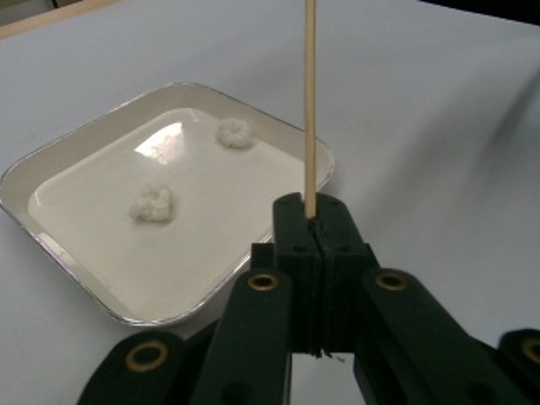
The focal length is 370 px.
Input: Taking depth into account, what's the distance between the shallow square tray seen at column 19, row 172 and the point at column 405, row 68? Answer in centimeters. Round it. Answer in a sentence.
Output: It's about 31 cm.
Input: Camera-to-shallow square tray seen at column 19, row 172 range? Answer in centimeters. Round it. Answer in a sentence.
Output: It's roughly 21 cm from the lens.
Input: Please report the distance between the lens and the point at column 309, row 270. Answer in centimeters. Round it. Tell me briefly.
Output: Somewhere near 8 cm.
Input: Could you work out the distance between the point at column 280, row 260 and the point at column 471, row 184? Answer in centimeters. Round it. Answer in a sentence.
Output: I get 19 cm.
Input: Depth of the point at column 280, row 260 from the viewer? Answer in centimeters. Round it. Answer in a sentence.
Output: I'd estimate 8 cm.
